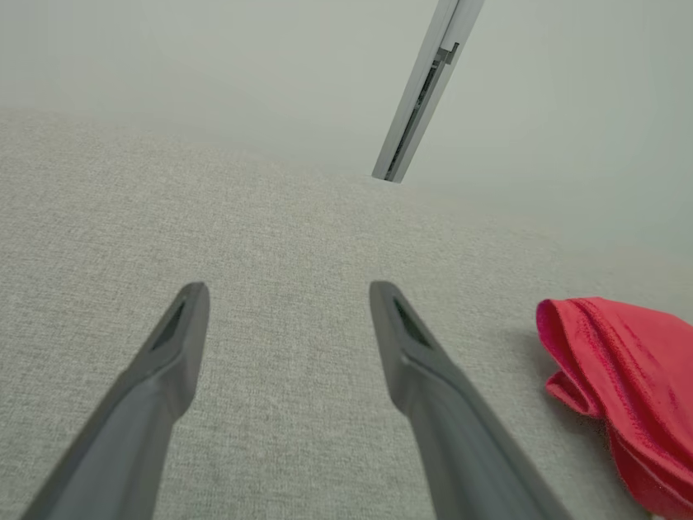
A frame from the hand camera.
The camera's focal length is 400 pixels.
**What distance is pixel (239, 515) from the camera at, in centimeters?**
14.4cm.

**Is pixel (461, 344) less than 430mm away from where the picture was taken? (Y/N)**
Y.

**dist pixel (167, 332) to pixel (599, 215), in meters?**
1.088m.

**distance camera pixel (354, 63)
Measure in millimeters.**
722mm.

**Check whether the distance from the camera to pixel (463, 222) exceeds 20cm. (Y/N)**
Y.

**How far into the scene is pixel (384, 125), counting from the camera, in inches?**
31.4in.

